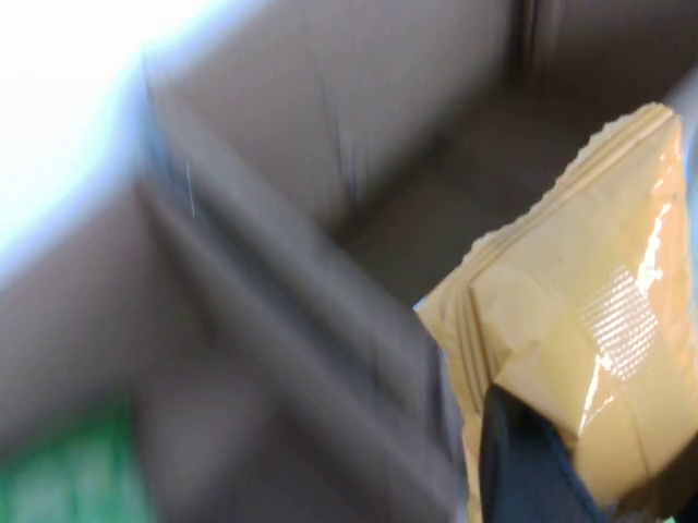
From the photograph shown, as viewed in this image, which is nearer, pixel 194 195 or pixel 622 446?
pixel 622 446

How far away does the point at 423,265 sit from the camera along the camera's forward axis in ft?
1.502

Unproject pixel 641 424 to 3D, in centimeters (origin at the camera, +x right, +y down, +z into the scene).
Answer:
(4.4, 2.3, 9.7)

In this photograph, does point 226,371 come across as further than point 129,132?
Yes

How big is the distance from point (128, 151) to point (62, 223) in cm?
4.5

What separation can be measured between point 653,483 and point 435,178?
410 mm

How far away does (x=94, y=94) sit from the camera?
28.0 cm

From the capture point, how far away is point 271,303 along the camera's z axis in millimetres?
261

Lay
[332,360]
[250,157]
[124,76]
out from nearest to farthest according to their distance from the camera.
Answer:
[332,360]
[124,76]
[250,157]

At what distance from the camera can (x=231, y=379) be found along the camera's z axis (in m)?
0.411

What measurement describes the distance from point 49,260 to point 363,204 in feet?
0.769

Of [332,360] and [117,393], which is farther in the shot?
[117,393]

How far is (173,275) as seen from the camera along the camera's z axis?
1.221 ft

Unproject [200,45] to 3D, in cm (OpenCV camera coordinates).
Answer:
(-6.6, -10.3, 30.3)

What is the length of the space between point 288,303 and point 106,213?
116mm

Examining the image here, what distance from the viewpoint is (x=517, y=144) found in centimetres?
50.7

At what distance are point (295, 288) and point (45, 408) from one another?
0.201m

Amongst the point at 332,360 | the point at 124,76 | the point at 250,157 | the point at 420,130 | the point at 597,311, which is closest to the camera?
the point at 597,311

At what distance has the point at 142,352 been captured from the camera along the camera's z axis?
0.396m

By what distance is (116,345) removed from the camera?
376mm

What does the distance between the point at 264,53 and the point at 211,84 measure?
1.30 inches

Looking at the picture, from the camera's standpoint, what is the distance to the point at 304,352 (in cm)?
25.5

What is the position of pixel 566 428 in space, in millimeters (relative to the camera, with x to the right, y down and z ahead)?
(31, 22, 92)
